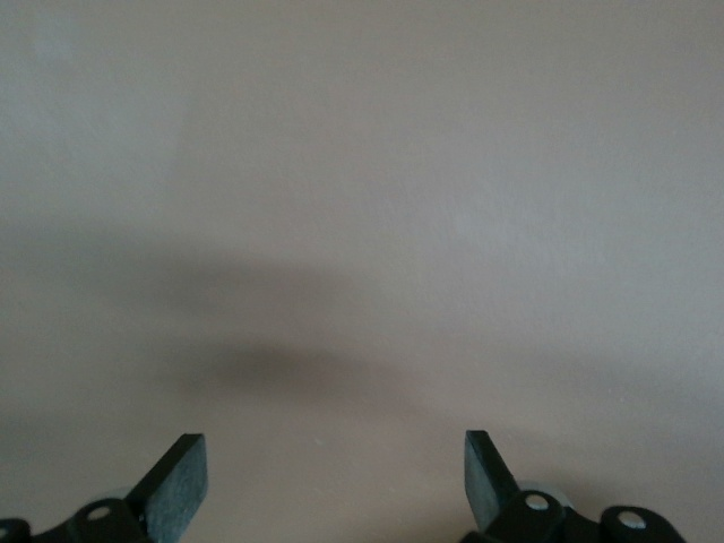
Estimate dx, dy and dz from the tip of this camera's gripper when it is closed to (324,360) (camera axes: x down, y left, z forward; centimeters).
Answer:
(-0.4, 1.8, 14.0)

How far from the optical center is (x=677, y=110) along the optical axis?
295 mm

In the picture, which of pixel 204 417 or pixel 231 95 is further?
pixel 204 417

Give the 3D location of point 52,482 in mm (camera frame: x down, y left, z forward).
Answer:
(145, 220, 306)

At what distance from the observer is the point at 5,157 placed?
28.4 cm

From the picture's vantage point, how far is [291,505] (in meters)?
0.313

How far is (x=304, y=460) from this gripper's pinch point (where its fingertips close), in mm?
165

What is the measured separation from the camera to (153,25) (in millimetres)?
279

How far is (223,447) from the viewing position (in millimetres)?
308

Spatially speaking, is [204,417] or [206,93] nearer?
[206,93]

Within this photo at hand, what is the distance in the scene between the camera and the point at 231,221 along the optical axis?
29.3cm

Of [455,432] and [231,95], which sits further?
[455,432]

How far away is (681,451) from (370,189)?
29.6cm

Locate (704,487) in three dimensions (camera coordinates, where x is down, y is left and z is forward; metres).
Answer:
(0.155, -0.250, 0.322)

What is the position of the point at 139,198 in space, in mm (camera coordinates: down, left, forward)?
(-52, 150, 289)

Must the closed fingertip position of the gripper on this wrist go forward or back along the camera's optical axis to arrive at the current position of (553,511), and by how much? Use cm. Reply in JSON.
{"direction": "back", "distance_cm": 6.4}

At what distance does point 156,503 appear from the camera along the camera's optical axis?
0.116 meters

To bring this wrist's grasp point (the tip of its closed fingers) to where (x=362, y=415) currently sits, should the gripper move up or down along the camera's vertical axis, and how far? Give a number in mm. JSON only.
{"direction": "down", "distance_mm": 36}

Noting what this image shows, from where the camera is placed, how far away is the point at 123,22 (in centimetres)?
27.9

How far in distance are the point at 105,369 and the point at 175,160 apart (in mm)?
151

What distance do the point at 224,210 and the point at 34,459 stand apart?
22.0 centimetres

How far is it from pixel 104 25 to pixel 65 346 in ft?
0.700

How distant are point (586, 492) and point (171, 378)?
1.018 feet

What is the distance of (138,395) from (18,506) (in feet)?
0.383

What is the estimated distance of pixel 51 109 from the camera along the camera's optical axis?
0.282 m
